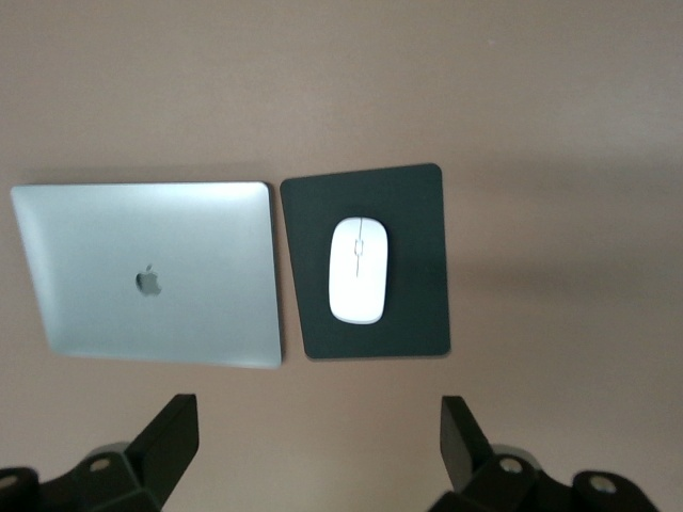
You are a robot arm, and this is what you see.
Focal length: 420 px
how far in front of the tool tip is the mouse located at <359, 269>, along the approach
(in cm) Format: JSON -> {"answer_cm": 26.1}
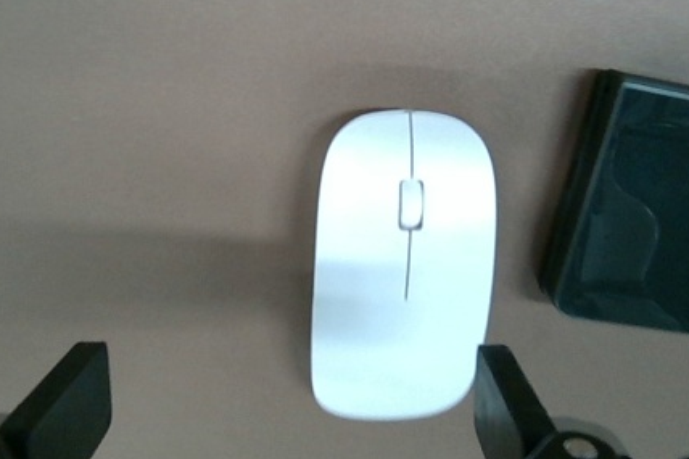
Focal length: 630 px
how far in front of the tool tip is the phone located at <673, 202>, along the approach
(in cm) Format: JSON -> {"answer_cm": 4.3}
